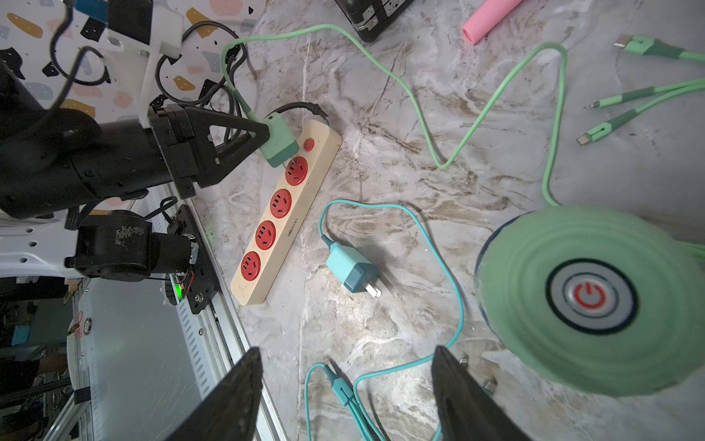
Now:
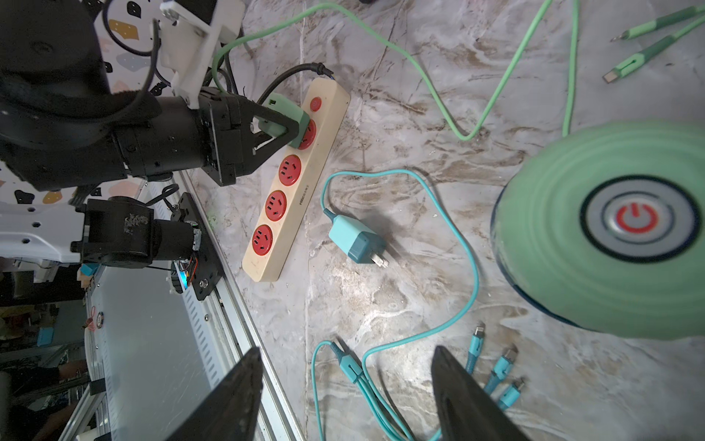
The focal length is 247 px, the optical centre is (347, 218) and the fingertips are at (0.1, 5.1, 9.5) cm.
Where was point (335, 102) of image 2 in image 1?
[328, 145]
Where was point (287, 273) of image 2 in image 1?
[282, 294]
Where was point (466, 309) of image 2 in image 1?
[453, 341]
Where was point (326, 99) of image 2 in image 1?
[319, 141]
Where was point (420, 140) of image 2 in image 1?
[414, 177]
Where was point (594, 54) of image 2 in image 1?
[570, 117]
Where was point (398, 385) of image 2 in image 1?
[387, 409]
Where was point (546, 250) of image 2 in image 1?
[516, 308]
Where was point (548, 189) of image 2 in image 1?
[522, 259]
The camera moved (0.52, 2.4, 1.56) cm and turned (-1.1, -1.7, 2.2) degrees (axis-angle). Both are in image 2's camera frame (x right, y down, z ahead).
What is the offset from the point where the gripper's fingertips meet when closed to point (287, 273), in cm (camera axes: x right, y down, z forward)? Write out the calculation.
Same point in image 1: (282, 294)
Lens distortion: small, but non-square pixels can throw off triangulation
Estimated depth: about 32.1 cm
Right of the camera: about -7.8 cm
Down from the camera: about 6.6 cm
From the fingertips = (right, down, depth) - fingertips = (-7.8, 6.6, 32.1) - (0.1, 5.1, 9.5) = (-7.9, 1.5, 22.6) cm
Between the fingers? no
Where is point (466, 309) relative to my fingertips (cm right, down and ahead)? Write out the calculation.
Same point in image 1: (453, 341)
Lens distortion: small, but non-square pixels can throw off triangulation
Estimated depth: about 19.4 cm
Right of the camera: about 9.4 cm
Down from the camera: about 6.7 cm
From the fingertips = (right, down, depth) - fingertips = (9.4, 6.7, 19.4) - (0.1, 5.1, 9.5) = (9.3, 1.6, 9.9) cm
Between the fingers? no
